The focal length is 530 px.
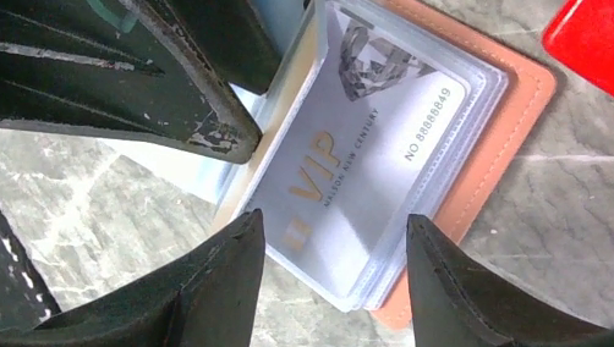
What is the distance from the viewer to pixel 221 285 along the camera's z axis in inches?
4.10

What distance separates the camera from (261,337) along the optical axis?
232mm

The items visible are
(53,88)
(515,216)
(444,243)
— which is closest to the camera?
(444,243)

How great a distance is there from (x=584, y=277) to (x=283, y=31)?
0.129 metres

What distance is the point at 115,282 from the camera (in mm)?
261

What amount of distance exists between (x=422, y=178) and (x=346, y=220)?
0.031 meters

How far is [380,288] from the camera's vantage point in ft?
0.609

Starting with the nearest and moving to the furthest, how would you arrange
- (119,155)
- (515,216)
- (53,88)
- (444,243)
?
(444,243)
(53,88)
(515,216)
(119,155)

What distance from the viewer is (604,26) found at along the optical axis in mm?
76

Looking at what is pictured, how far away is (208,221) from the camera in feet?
0.741

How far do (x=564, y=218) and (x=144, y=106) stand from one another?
131 mm

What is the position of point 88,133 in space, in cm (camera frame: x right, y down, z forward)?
(-5.9, -1.1, 14.9)

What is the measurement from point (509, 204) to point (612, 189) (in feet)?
0.102

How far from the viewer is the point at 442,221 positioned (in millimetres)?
172

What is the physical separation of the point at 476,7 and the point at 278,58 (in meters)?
0.066

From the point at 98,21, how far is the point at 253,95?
0.062 meters

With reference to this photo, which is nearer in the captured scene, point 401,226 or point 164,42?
point 164,42

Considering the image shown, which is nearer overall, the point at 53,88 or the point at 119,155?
the point at 53,88

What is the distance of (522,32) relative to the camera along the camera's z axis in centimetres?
15.2

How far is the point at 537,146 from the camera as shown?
0.524 ft

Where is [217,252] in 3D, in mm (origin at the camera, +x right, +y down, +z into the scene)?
(-18, 16, 111)

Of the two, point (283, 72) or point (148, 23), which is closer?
point (148, 23)

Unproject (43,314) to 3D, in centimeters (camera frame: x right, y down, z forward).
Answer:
(-13.8, 7.4, 29.3)
